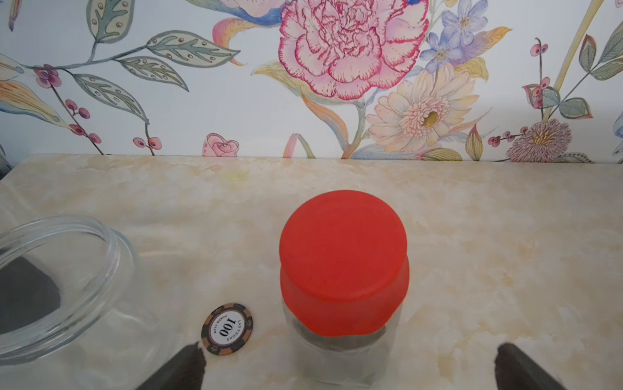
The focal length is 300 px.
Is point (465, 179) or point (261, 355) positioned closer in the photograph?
point (261, 355)

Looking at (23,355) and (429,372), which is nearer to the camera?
(23,355)

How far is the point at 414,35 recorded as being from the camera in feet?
1.01

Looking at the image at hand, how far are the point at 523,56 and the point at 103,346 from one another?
1.589 feet

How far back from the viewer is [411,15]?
29.7 centimetres

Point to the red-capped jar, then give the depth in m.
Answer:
[345,285], 0.130 m

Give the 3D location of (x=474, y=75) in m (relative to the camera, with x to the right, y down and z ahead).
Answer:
(0.197, -0.134, 0.332)

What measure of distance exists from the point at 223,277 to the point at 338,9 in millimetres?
270

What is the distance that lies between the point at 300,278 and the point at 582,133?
0.47 meters

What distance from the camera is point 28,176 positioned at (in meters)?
0.40

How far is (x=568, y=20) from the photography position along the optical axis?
28.8 cm

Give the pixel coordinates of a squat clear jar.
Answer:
(24, 294)

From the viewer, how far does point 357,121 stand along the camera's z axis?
1.241 ft

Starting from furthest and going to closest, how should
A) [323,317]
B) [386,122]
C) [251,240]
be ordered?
1. [386,122]
2. [251,240]
3. [323,317]

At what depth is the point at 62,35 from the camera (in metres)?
0.34

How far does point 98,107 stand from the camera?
38.4 cm

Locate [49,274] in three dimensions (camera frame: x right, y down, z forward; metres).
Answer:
(-0.231, 0.066, 0.301)

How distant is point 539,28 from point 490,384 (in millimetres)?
339

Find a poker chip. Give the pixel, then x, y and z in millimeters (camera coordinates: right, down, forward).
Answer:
(228,329), at (-66, 103, 255)

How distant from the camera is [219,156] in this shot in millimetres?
420
